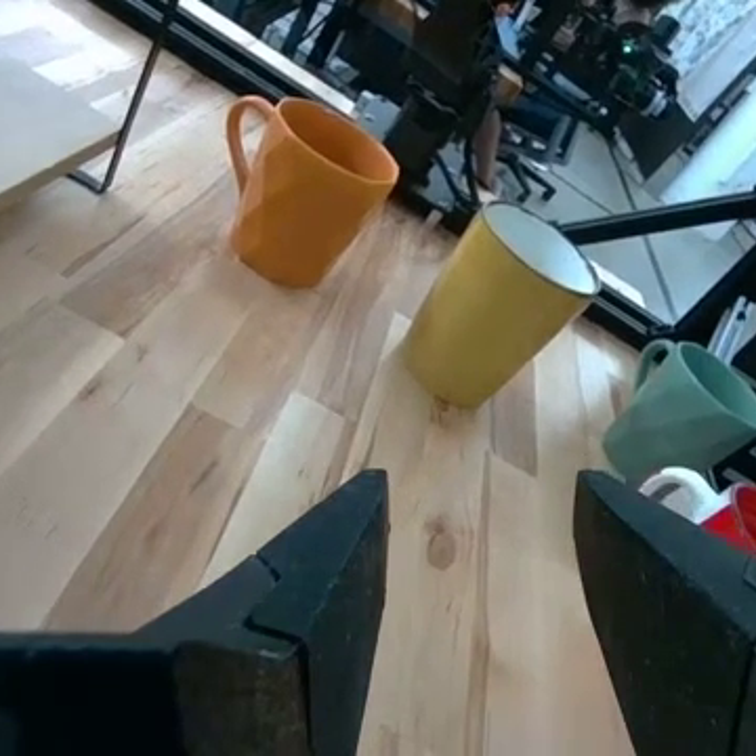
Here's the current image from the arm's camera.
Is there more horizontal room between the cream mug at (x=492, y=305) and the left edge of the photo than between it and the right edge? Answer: yes
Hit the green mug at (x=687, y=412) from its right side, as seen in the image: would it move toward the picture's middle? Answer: yes
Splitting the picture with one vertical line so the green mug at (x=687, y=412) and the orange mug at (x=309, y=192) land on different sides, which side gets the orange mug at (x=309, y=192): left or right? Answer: left
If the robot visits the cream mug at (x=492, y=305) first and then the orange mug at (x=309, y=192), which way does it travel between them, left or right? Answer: left
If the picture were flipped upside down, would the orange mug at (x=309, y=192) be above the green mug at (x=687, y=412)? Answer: no
